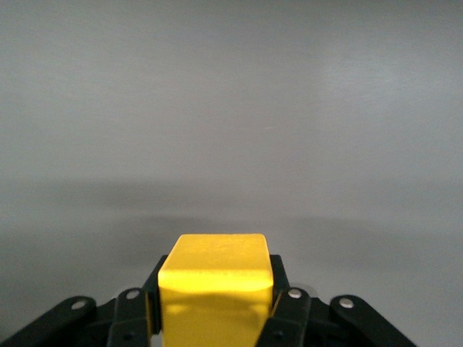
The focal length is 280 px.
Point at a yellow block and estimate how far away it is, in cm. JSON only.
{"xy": [215, 277], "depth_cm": 11.6}
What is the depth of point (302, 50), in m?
0.288
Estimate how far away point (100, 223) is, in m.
0.330
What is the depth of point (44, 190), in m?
0.325
